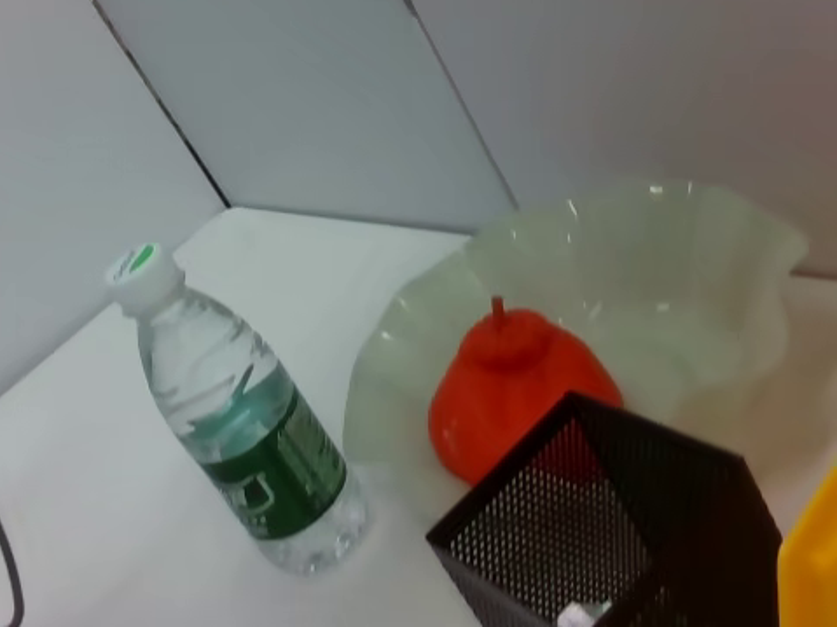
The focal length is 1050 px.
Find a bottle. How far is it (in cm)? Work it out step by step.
Location: (247, 440)
Edge pixels: (128, 254), (339, 560)
Size in the image = sqrt((339 - 128)^2 + (560 - 254)^2) = 372 px
True size: about 18.2 cm
Distance from the camera = focal length * true size / size in the image = 1050 * 18.2 / 372 = 51.4 cm
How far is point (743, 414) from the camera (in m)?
0.459
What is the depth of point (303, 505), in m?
0.497
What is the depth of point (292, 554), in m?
0.511
